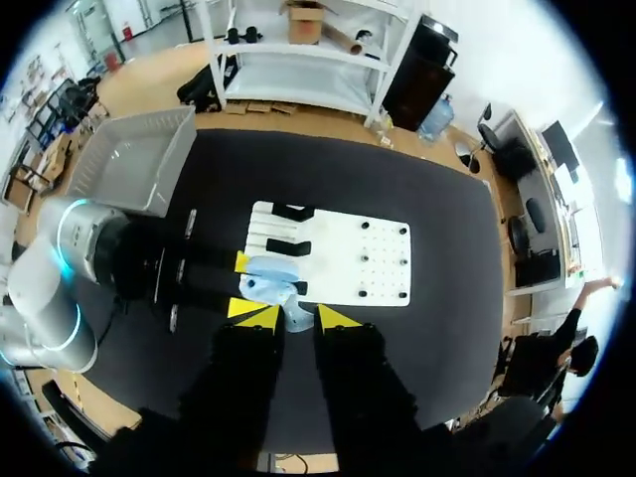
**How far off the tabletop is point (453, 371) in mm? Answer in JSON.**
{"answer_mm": 0}

